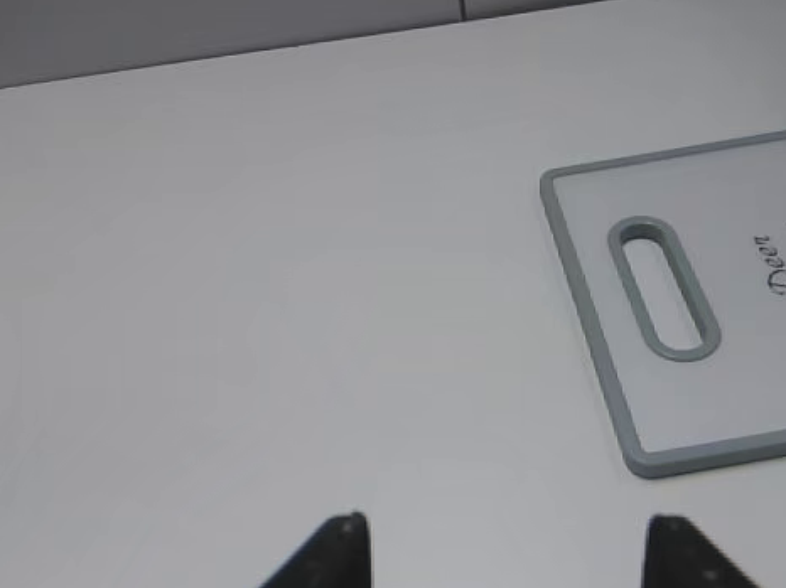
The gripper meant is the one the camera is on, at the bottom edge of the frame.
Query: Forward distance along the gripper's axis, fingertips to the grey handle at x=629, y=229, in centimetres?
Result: 38.2 cm.
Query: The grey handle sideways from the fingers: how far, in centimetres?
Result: 7.8 cm right.
